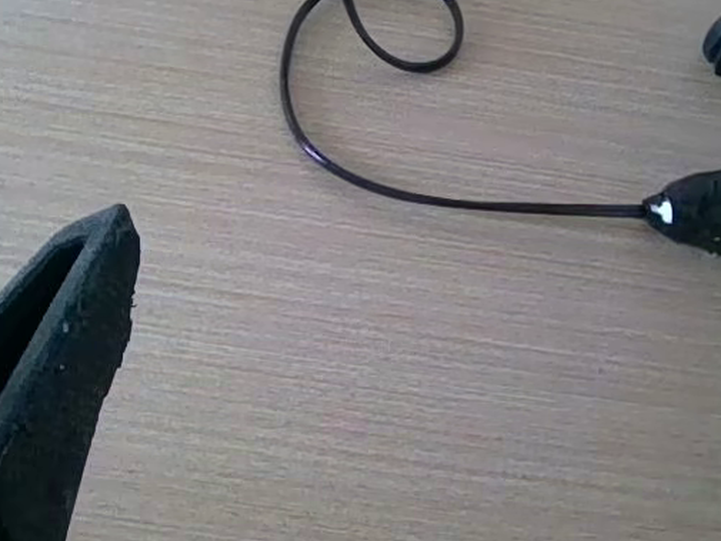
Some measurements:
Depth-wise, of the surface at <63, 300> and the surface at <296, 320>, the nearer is the surface at <63, 300>.
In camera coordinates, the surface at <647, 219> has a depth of 36.3 cm.
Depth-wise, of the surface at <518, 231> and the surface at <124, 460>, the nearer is the surface at <124, 460>.
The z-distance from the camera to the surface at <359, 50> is 40.4 cm.
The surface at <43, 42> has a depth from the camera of 39.4 cm.
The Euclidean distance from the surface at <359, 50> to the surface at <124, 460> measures 20.3 cm.
